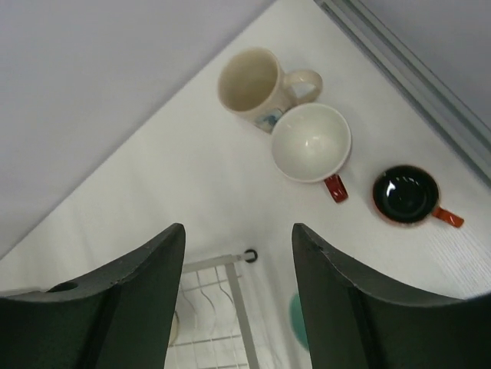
### Give me the side offset to the dish rack at column 213, row 340, measured from the fingertips. (Unit: mm)
left by 51

### The glazed red mug at column 311, row 149 is on the left or the right of the end effector?
right

### Along the tool's pointing axis, how far past the tip is the dish rack at column 213, row 340? (Unit: mm)
48

